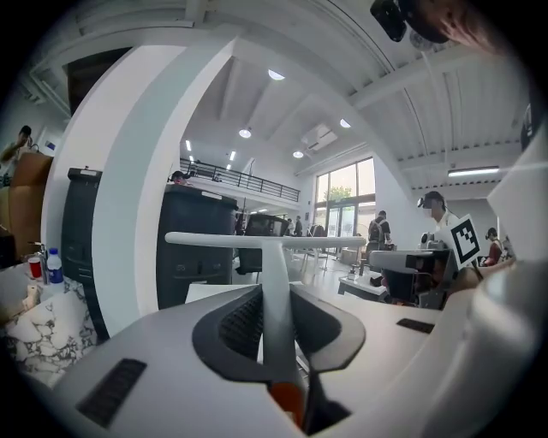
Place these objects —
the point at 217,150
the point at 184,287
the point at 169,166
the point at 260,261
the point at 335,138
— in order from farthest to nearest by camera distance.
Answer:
the point at 217,150 → the point at 335,138 → the point at 260,261 → the point at 184,287 → the point at 169,166

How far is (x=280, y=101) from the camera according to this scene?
3.793m

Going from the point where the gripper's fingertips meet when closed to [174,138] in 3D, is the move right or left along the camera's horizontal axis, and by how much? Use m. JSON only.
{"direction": "left", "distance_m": 0.488}

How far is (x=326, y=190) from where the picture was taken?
5.968m

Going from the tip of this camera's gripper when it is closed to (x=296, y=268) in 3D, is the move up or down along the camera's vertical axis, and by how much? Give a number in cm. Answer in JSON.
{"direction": "down", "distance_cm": 116.0}

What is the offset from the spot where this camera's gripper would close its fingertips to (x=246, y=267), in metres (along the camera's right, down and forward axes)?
(-0.273, 0.400, 1.058)

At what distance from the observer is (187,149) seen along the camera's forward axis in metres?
5.137

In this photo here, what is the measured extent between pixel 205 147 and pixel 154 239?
6.731m

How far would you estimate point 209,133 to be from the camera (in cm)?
491.6

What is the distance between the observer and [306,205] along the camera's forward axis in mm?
6653

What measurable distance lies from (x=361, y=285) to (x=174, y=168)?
3608 mm

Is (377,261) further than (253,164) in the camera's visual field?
No

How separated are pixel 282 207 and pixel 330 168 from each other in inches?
122.86

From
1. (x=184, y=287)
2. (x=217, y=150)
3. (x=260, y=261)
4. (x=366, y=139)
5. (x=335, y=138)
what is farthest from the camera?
(x=217, y=150)

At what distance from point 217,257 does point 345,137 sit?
20.232 feet

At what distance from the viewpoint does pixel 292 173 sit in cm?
704.7

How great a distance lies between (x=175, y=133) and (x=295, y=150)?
6.471 meters

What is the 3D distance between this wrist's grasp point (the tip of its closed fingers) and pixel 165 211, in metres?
0.791

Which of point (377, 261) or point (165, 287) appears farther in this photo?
point (165, 287)

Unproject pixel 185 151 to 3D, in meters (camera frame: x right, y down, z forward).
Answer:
(-4.391, -3.374, 5.207)

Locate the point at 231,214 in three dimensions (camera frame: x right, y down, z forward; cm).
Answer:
(-31.0, -4.0, 91.4)

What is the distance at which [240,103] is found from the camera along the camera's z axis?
3.999m

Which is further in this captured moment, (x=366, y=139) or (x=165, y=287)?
(x=366, y=139)

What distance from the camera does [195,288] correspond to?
0.537 metres

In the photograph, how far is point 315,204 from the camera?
643.9 centimetres

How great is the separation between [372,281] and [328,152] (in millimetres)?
5786

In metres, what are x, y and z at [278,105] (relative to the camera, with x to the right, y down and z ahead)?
(0.175, -4.375, 3.971)
